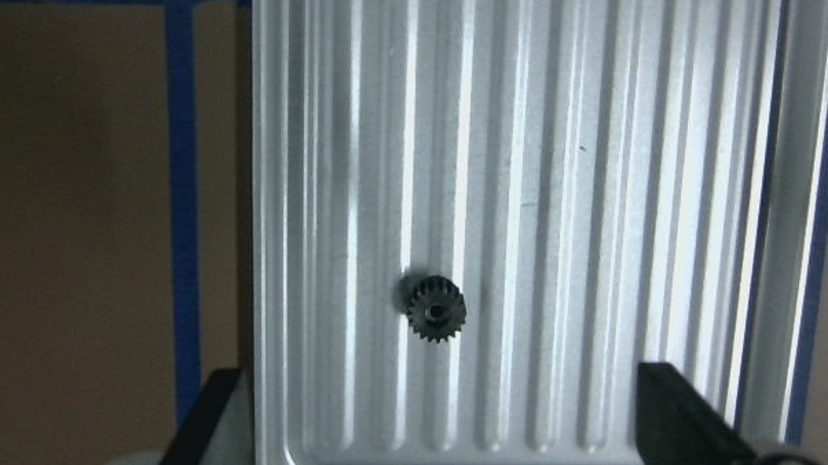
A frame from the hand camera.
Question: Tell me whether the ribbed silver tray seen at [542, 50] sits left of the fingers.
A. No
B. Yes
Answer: A

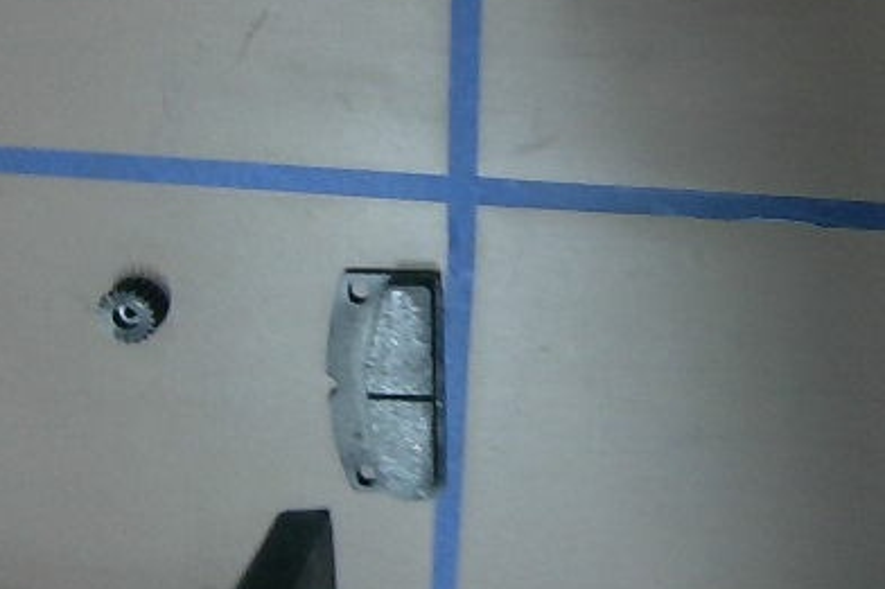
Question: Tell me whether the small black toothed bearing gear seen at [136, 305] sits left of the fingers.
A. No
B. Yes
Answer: B

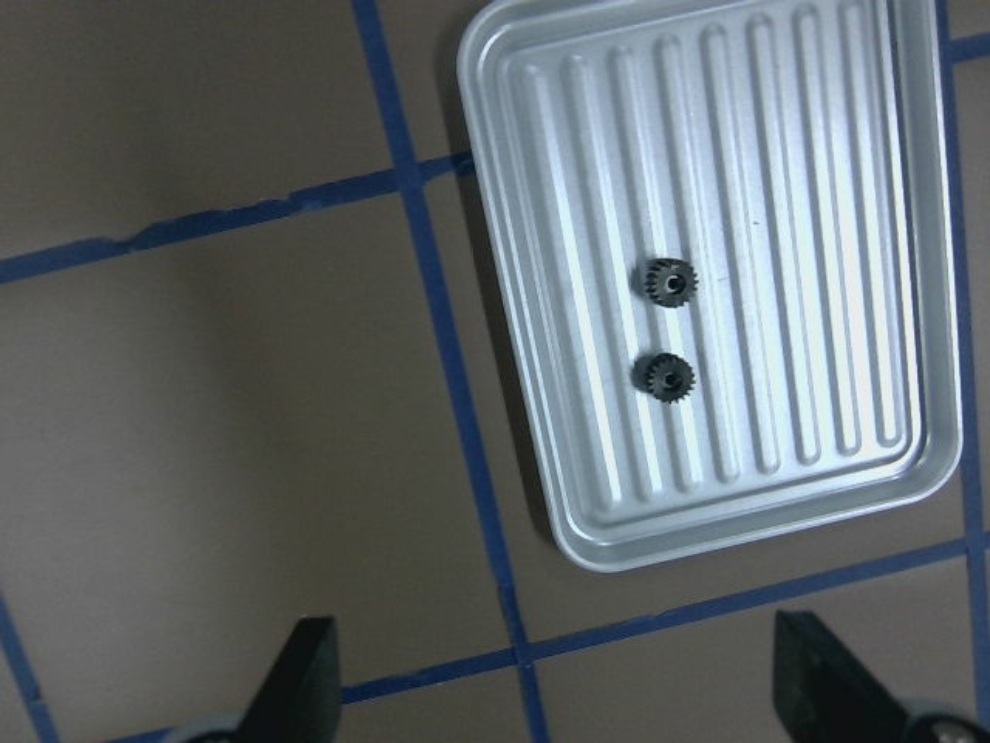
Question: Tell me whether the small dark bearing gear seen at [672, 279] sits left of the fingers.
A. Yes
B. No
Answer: B

